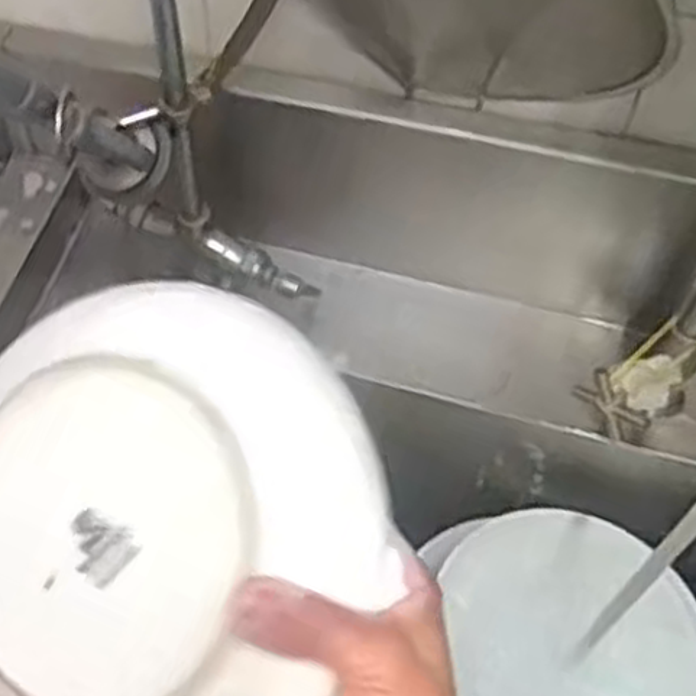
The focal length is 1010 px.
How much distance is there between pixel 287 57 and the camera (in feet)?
2.300

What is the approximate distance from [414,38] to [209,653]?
405 mm

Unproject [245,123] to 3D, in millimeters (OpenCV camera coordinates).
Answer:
(-83, -181, 798)

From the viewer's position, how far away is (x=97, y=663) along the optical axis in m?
0.430

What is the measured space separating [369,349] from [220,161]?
0.196 metres

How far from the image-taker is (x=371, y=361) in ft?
2.598

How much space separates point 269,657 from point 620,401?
1.257 ft

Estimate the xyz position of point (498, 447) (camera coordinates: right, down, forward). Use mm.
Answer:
(117, 77, 831)

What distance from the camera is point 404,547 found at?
1.490 ft

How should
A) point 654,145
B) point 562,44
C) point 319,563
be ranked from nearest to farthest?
point 319,563, point 562,44, point 654,145

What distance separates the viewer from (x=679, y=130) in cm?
67.9

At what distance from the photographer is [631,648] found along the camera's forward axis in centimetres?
77.4

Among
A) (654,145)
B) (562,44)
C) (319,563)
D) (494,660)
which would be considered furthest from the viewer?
(494,660)

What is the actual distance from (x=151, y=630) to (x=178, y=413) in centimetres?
8.9

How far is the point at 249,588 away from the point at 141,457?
0.075m

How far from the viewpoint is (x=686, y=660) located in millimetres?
771

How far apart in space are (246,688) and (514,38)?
0.417 m

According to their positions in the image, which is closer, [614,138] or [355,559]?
[355,559]

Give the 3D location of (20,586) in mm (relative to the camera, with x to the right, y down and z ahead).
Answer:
(-144, 105, 444)

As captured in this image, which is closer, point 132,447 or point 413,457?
point 132,447

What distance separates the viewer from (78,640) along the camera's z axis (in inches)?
17.11

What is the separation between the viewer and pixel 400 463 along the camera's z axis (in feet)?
2.751

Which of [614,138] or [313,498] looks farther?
[614,138]
